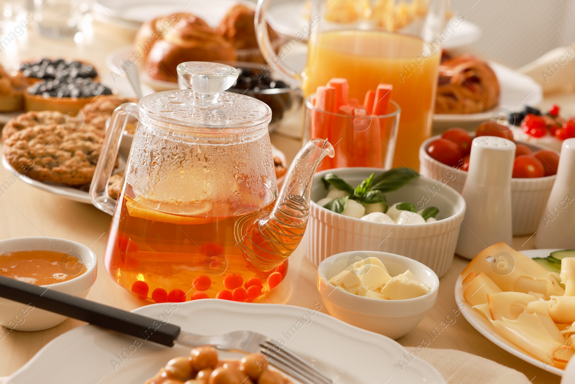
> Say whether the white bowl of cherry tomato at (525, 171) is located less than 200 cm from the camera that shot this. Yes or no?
Yes
